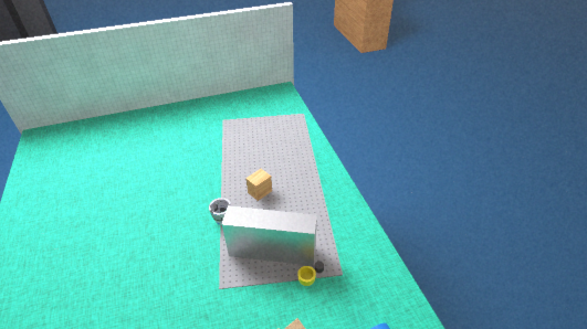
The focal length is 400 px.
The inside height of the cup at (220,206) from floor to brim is 4.6 centimeters.
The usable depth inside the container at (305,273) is 1.6 centimeters.
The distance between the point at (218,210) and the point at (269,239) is 20.1 centimeters.
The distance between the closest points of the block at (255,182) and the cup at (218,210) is 7.4 centimeters.
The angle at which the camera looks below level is 43°.
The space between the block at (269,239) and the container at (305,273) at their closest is 1.5 centimeters.
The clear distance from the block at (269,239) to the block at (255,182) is 12.2 centimeters.
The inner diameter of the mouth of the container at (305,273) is 2.9 centimeters.
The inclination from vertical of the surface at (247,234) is 0°.
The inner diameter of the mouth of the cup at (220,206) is 4.4 centimeters.
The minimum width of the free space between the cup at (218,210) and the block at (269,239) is 4.0 centimeters.
